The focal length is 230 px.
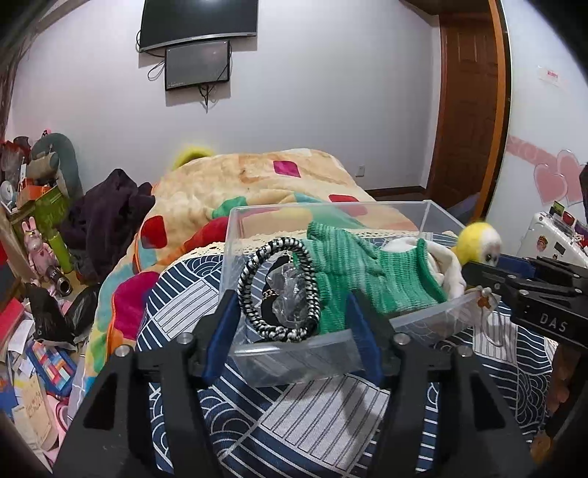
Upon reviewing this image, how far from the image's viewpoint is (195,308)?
0.200m

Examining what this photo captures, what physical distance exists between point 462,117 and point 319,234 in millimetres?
2161

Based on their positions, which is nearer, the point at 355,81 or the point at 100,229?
the point at 100,229

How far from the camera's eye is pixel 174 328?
0.176 meters

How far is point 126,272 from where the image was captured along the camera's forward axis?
419mm

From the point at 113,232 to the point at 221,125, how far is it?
105.0 cm

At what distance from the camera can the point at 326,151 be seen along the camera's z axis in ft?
5.216

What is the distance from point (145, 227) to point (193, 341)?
556 mm

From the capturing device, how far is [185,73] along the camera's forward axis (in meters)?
0.922

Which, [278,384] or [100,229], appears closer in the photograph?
[278,384]

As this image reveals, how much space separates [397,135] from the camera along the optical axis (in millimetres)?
1697

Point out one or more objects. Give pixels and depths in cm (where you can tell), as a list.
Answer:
- braided ring (278, 291)
- bin (294, 353): 11.0 cm

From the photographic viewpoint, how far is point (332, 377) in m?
0.149

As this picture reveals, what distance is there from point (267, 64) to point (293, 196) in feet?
3.851

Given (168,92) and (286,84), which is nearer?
(168,92)

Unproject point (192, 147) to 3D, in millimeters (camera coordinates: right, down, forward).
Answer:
(-648, -571, 1249)

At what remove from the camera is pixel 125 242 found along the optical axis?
0.493 meters

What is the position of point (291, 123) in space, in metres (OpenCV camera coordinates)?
(-0.018, -0.770, 1.388)
